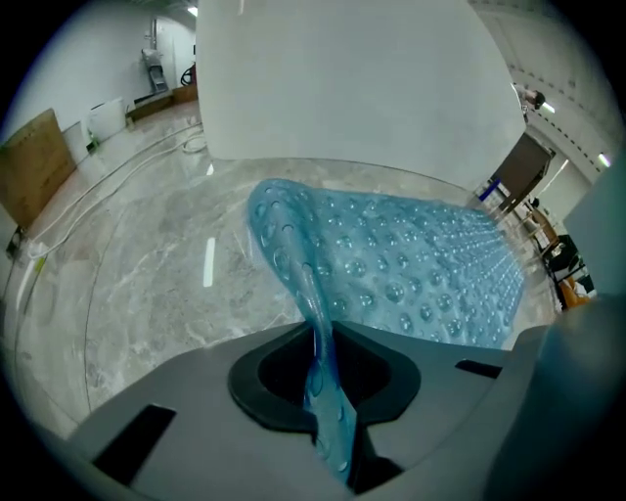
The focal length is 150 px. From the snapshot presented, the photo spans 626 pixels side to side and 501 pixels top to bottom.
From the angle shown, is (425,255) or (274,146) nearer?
(425,255)

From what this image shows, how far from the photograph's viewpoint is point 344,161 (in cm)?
35.6

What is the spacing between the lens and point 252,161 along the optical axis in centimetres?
28.1

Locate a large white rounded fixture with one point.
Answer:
[352,79]

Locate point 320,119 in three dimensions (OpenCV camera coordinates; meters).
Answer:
(0.006, -0.275, 0.254)

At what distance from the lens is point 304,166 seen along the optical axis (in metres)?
0.302

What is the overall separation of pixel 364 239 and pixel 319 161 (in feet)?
0.815

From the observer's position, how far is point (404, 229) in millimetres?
242

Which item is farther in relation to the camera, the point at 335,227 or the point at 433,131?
the point at 433,131

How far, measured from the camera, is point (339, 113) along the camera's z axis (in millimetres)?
250

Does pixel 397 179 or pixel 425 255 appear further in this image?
pixel 397 179

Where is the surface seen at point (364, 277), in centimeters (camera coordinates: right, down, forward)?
(5.8, 3.5, 17.7)

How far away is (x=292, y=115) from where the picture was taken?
0.235m

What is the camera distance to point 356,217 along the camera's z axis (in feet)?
0.746

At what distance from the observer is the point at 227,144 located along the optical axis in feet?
0.812

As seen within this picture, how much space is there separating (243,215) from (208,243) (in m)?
0.061

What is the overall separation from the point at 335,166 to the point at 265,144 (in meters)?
0.170

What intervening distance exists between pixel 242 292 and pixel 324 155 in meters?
0.351
